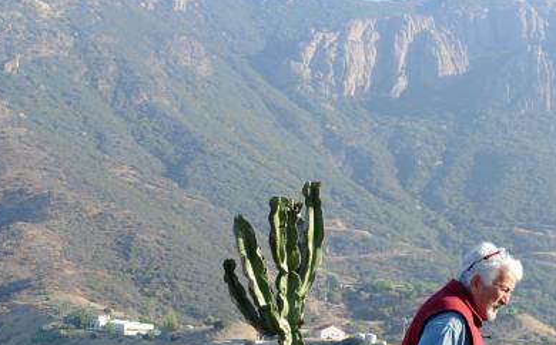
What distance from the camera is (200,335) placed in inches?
2466

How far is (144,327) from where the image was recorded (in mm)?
67759

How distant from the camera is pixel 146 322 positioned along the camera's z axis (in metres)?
72.6

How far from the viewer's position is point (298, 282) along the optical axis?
261 inches

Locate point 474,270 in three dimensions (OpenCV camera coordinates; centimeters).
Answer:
(86, 43, 485)

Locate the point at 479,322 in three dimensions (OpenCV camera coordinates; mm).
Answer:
(906, 679, 4913)

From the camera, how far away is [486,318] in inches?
194

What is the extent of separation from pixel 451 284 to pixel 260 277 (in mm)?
1986

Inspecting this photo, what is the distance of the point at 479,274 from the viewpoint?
4.84m

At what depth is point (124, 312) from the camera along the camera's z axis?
75.3 meters

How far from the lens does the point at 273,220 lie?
22.7ft

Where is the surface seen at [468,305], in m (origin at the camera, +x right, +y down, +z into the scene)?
(0.84, 0.59, 4.81)

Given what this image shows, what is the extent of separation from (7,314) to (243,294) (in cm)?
6559

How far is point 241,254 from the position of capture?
6.64 meters
